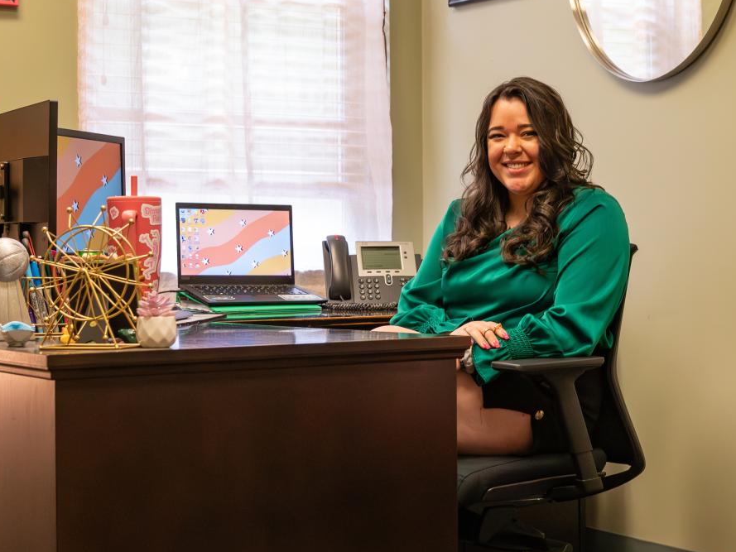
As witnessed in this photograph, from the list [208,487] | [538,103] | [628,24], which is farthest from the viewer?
[628,24]

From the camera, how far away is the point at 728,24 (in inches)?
94.1

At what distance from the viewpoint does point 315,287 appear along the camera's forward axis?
3.28 meters

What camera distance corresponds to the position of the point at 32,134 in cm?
200

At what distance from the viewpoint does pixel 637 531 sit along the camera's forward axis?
268 cm

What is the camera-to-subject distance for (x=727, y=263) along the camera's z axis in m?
2.41

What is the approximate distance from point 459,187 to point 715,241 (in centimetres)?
104

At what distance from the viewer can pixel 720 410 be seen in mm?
2430

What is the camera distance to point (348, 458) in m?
1.45

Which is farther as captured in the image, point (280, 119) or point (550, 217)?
point (280, 119)

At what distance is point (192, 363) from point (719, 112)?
1.66m

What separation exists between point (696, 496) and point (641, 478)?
18 centimetres

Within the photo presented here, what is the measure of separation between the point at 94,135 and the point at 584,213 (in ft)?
4.13

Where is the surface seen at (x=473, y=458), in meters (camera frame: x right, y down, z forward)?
(0.21, 0.36, 1.90)

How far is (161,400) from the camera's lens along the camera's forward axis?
130 cm

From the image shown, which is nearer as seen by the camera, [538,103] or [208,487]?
[208,487]

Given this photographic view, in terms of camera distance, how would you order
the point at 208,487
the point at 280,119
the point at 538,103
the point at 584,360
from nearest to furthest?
the point at 208,487, the point at 584,360, the point at 538,103, the point at 280,119

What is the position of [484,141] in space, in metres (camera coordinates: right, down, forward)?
(0.29, -0.33, 2.35)

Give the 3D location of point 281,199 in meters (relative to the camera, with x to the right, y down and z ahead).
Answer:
(-0.29, -0.26, 3.25)

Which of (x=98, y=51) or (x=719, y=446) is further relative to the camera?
(x=98, y=51)

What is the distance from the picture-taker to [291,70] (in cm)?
327

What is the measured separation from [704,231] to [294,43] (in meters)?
1.53

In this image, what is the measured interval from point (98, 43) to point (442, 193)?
4.10 ft
